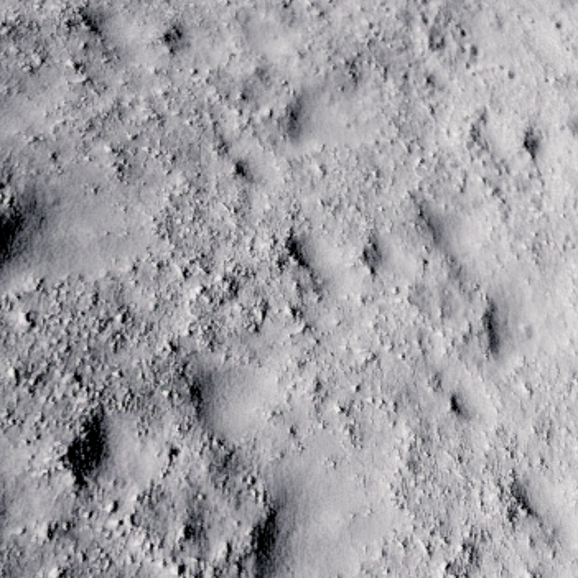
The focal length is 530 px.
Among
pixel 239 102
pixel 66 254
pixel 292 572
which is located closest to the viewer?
pixel 292 572

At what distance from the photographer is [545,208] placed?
828cm

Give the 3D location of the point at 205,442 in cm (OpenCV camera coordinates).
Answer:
(-83, 159, 542)

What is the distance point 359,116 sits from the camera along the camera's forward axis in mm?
8392

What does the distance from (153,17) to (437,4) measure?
17.7 feet

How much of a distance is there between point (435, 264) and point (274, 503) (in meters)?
3.94

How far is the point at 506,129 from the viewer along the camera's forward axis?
29.7 feet

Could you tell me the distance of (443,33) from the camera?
32.8ft

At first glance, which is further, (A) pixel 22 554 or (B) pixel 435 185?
(B) pixel 435 185

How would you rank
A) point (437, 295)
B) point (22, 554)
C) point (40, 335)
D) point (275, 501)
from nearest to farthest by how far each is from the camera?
point (22, 554) → point (275, 501) → point (40, 335) → point (437, 295)

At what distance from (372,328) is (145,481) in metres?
3.11

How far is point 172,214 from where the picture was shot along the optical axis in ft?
22.0

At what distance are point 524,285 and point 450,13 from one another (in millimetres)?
5908

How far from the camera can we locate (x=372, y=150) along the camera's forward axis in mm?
8088

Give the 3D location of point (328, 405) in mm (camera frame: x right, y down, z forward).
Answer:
(468, 1348, 5884)

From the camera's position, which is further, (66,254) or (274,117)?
(274,117)

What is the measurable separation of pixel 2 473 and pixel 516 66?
10291mm

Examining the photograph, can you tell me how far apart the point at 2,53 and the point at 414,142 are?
5.44m

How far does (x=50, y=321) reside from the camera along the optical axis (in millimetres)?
5696

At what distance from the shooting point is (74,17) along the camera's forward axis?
7822 millimetres

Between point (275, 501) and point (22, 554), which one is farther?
point (275, 501)

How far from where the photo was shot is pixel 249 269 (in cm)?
657

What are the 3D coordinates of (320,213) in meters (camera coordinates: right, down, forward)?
(0.47, -0.97, 7.25)
